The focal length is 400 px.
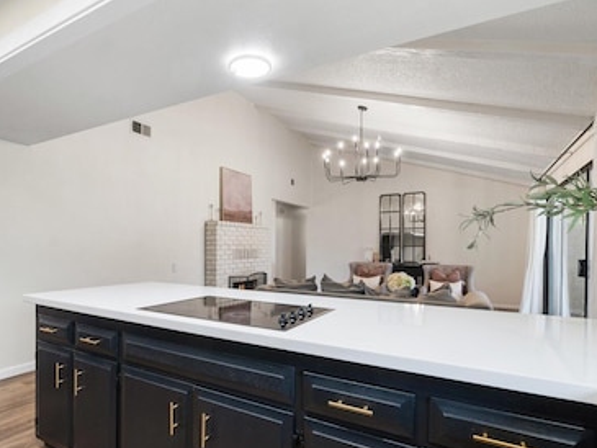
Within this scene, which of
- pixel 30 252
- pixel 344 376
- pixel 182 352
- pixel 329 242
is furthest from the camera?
pixel 329 242

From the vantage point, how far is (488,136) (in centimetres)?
495

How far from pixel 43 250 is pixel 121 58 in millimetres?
2678

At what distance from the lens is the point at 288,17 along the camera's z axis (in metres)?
1.64

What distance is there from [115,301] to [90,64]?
123 centimetres

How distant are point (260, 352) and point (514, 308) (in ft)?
25.2

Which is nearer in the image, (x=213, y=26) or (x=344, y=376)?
(x=344, y=376)

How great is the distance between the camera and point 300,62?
6.77 ft

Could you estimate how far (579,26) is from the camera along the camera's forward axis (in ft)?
7.35

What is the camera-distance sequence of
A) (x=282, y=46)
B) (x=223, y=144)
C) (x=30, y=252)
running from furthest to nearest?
(x=223, y=144), (x=30, y=252), (x=282, y=46)

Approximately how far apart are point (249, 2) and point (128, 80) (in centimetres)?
97

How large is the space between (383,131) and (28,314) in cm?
547

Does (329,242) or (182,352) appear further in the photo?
(329,242)

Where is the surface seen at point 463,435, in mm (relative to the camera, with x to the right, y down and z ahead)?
(432, 573, 1116)

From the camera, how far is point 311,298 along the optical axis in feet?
7.82

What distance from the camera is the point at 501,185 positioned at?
843 centimetres

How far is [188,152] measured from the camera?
18.9ft

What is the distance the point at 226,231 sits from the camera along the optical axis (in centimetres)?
631

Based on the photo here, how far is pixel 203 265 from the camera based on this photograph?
611cm

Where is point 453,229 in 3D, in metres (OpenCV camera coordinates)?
(3.04, 0.14, 8.57)

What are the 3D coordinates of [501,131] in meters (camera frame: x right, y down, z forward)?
(2.08, -0.96, 4.59)

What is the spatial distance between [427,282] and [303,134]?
14.1ft

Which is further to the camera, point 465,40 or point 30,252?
point 30,252
